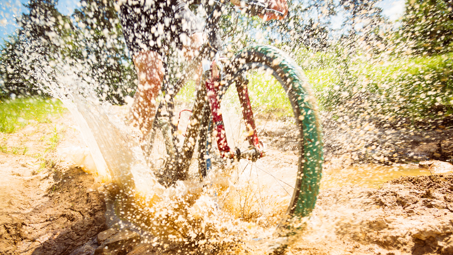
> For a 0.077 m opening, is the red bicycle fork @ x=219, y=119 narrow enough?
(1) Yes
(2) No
2
